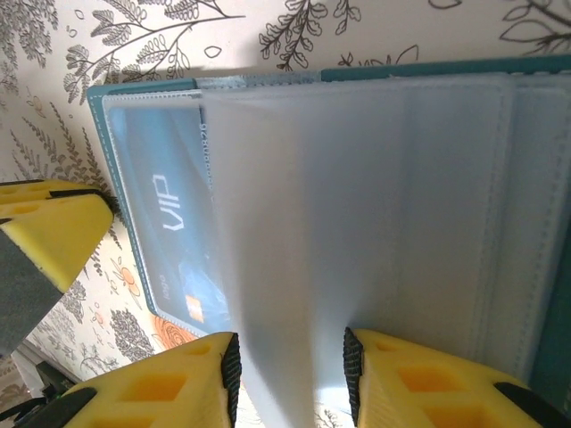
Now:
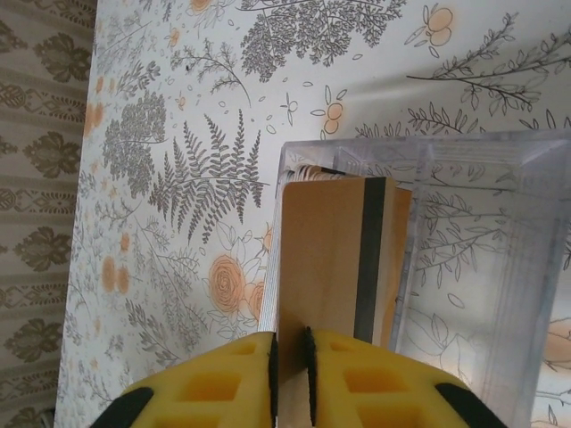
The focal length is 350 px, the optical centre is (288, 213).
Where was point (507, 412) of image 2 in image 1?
out of view
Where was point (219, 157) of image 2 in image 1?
out of view
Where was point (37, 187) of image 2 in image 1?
out of view
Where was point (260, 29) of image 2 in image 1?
out of view
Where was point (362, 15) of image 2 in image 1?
out of view
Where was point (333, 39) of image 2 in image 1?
out of view
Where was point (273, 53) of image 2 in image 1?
out of view
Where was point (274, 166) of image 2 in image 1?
out of view
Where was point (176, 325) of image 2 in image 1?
out of view
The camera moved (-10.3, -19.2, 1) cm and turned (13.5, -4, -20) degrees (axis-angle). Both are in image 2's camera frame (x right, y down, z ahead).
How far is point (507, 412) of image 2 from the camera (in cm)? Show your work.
Match in image 1: out of view, so can't triangulate
Depth by eye ≈ 12.5 cm
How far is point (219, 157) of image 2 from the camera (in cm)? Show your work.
Match in image 1: out of view, so can't triangulate
Depth by eye ≈ 25.3 cm
